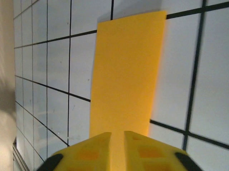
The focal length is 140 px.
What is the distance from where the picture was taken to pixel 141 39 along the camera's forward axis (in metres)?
0.145

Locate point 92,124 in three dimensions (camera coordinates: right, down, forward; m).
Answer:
(-0.032, 0.057, 0.210)

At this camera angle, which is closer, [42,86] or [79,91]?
[79,91]

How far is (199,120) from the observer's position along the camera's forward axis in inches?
4.43

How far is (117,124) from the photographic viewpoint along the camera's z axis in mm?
175

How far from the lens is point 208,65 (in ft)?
0.349

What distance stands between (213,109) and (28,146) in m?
0.536

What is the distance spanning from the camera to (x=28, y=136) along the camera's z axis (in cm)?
45.4

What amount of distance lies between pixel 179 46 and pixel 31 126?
45.7 centimetres

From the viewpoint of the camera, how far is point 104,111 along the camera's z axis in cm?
19.0

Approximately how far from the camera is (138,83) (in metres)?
0.151

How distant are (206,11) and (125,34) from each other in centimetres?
7.8

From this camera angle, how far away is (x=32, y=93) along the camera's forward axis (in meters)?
0.400

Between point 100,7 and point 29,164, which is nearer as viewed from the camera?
point 100,7

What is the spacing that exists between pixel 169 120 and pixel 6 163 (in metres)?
0.771

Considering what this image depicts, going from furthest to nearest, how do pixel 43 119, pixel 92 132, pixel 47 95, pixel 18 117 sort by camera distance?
pixel 18 117 → pixel 43 119 → pixel 47 95 → pixel 92 132

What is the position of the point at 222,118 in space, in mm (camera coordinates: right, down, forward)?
(79, 23, 102)
